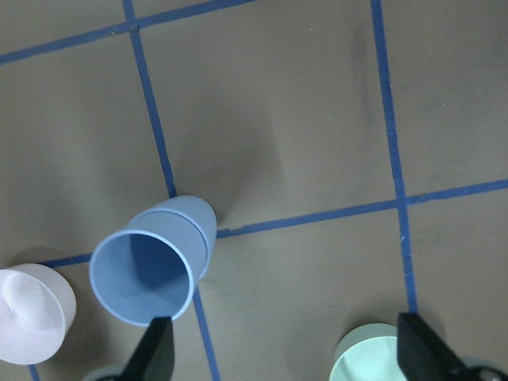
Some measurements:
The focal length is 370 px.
Tell me the gap between the fingertips and the cup at 37,301.
a) 413mm
b) 628mm

a

